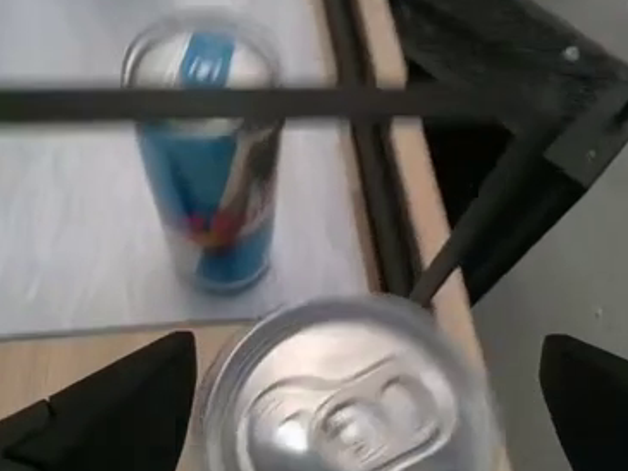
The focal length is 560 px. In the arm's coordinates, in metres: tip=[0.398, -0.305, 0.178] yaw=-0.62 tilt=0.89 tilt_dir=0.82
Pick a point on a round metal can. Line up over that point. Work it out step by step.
Round metal can: at (344, 416)
Where the gripper would land: (368, 362)
Gap right in the image ≈ -0.005 m
Gap up in the image ≈ -0.011 m
Image right, in the arm's axes = (cos(yaw), sin(yaw)) = (cos(-0.62), sin(-0.62)) = (0.814, -0.581)
Image up, in the arm's axes = (-sin(yaw), cos(yaw)) = (0.581, 0.814)
Move = gap right * image right + gap up * image up = -0.005 * (0.814, -0.581) + (-0.011) * (0.581, 0.814) = (-0.010, -0.006) m
Goal = tip + move = (0.398, -0.305) + (-0.010, -0.006) = (0.388, -0.311) m
Distance to move = sqrt((-0.010)^2 + (-0.006)^2) = 0.012 m
Lined up before the move (within 0.02 m)? 0.012 < 0.02, so yes
